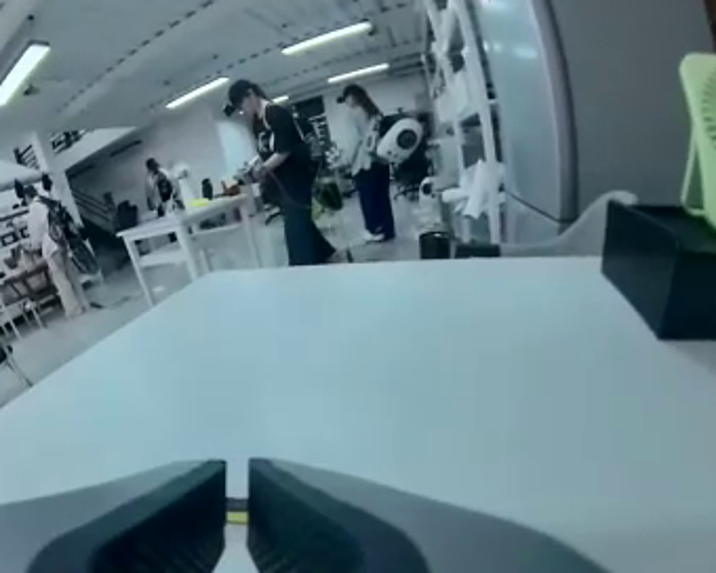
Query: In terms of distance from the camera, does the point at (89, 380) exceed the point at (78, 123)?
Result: no
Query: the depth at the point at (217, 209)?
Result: approx. 180 centimetres
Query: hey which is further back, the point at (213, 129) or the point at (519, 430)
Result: the point at (213, 129)
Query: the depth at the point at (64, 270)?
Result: approx. 231 centimetres
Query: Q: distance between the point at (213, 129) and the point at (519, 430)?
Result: approx. 479 centimetres
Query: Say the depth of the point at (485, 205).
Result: approx. 133 centimetres
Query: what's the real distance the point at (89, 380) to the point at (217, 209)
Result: approx. 176 centimetres
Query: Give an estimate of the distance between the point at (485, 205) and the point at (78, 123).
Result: approx. 523 centimetres
